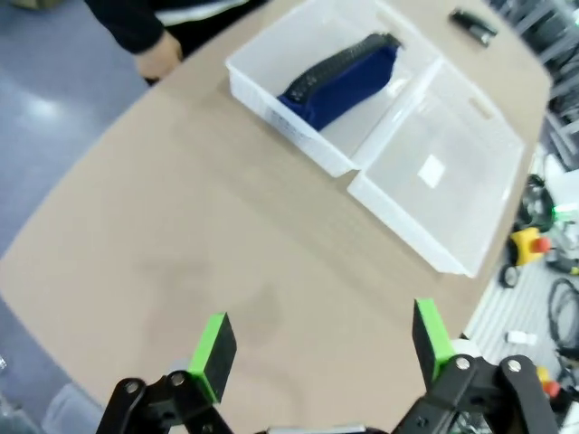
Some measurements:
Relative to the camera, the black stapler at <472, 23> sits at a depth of 57 cm.
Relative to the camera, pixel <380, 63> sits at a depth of 43 cm.
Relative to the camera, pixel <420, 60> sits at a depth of 48 cm.
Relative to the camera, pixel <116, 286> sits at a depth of 36 cm.
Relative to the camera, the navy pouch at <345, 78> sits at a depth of 41 cm.
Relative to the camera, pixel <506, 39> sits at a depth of 64 cm.
